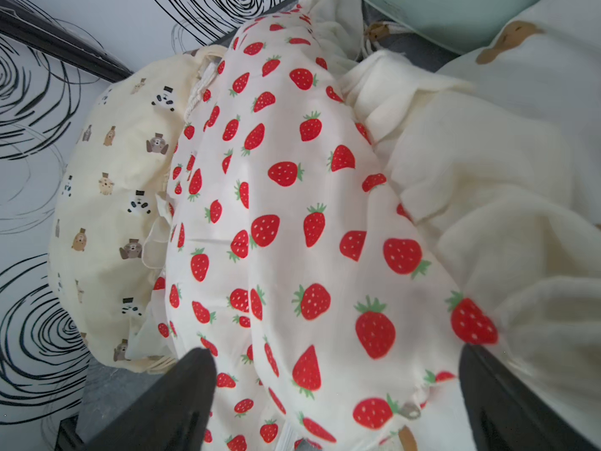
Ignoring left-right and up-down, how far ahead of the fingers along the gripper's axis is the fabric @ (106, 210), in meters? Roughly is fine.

roughly 0.28m

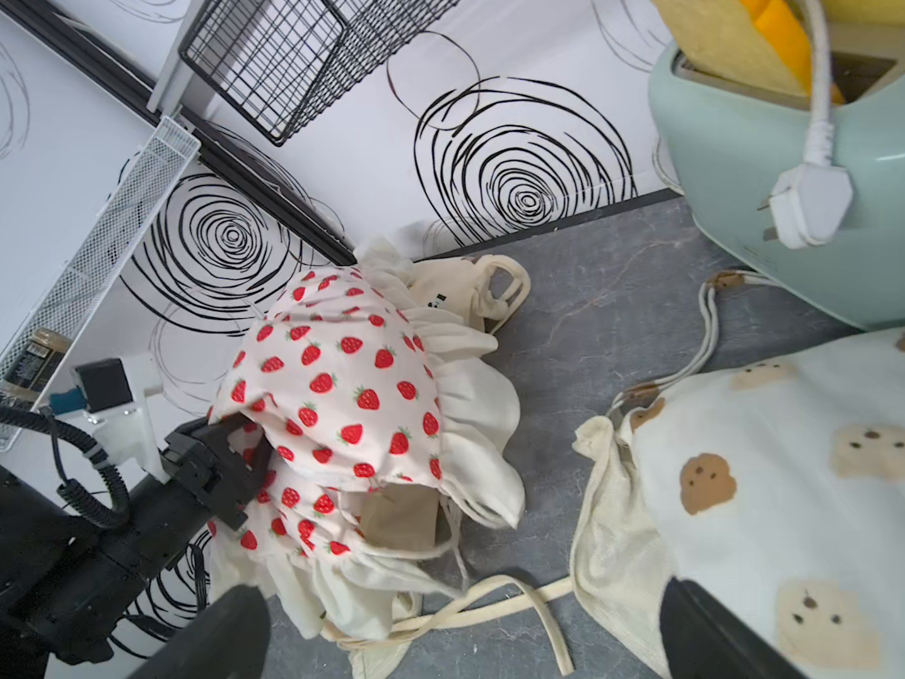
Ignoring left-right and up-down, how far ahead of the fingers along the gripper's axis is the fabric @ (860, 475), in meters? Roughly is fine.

roughly 0.09m

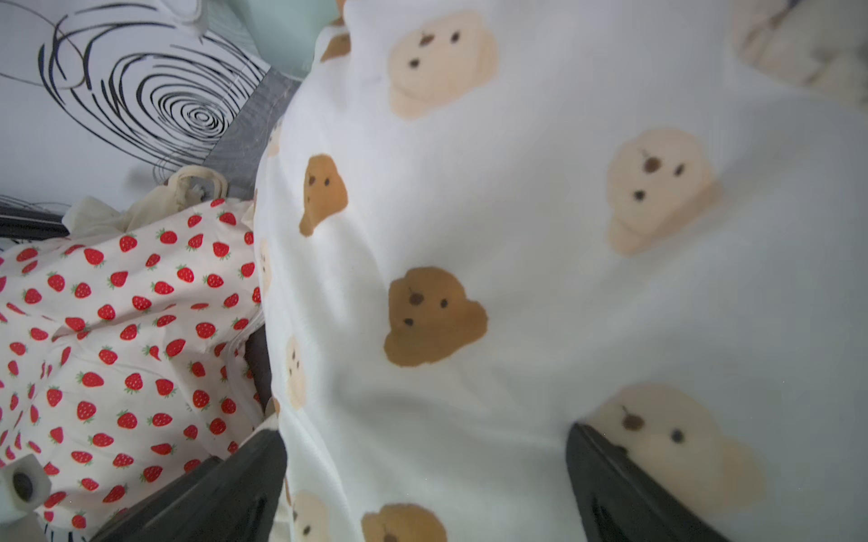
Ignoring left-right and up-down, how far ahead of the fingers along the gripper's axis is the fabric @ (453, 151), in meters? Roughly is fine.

roughly 0.04m

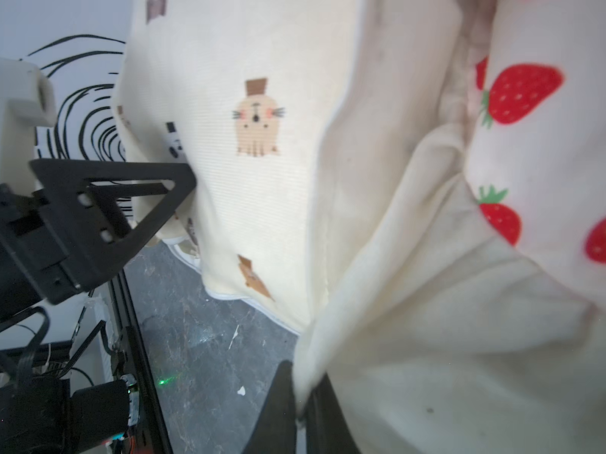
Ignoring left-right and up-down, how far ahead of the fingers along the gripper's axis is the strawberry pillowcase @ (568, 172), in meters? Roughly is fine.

roughly 0.01m

